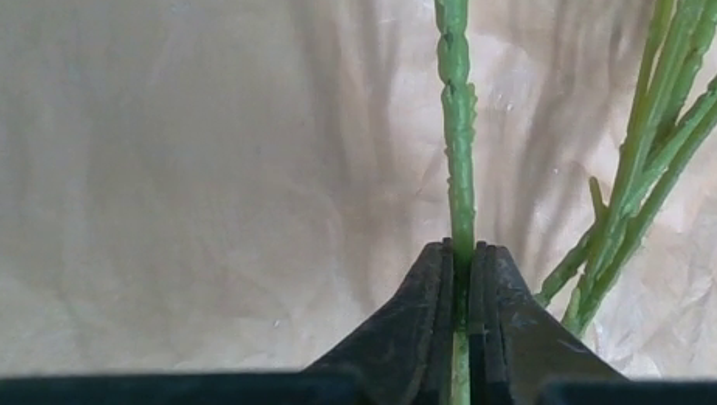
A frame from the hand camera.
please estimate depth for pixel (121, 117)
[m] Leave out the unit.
0.139
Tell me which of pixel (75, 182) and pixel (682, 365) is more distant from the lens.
pixel (682, 365)
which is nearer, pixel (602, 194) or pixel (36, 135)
pixel (36, 135)
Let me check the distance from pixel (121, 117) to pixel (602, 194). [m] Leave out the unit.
0.122
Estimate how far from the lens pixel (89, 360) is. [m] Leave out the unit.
0.148
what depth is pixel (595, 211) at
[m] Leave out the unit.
0.180
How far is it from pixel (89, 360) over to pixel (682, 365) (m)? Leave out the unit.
0.162
